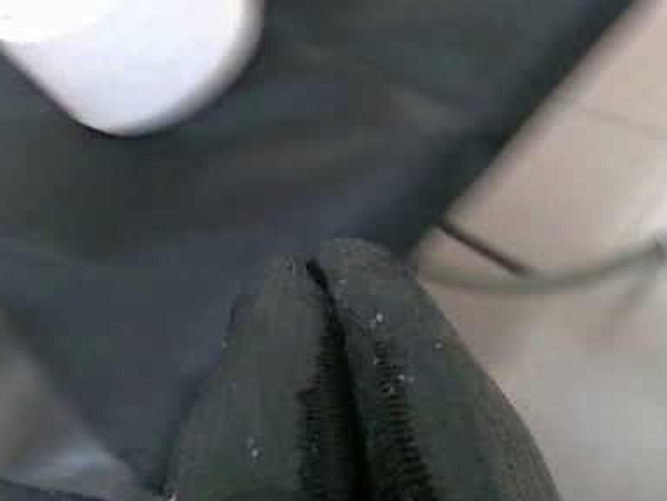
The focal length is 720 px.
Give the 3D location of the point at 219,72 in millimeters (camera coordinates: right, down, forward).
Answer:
(-38, -59, 229)

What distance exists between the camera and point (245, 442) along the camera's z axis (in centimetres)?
6.2

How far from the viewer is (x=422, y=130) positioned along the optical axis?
22.0cm

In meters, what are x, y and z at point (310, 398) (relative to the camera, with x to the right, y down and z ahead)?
(-0.002, 0.013, 0.066)

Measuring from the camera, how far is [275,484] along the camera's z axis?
61mm

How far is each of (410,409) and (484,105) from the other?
168 millimetres

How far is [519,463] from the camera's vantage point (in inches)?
2.62

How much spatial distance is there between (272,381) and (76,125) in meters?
0.22

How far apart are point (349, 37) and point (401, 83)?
0.03m

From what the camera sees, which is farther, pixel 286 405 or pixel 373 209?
pixel 373 209

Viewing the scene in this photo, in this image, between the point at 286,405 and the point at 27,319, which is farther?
the point at 27,319

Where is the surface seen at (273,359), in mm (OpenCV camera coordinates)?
(-6, 10, 68)

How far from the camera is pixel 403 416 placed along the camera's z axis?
0.07m

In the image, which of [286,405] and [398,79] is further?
[398,79]

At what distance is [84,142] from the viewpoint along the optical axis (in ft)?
0.82

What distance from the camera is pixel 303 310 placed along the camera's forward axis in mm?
74

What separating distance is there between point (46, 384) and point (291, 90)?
12.6 cm

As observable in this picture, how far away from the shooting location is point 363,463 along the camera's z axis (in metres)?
0.06

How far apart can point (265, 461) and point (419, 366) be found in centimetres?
1.8

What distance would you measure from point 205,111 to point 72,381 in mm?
106

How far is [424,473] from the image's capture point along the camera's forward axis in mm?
62
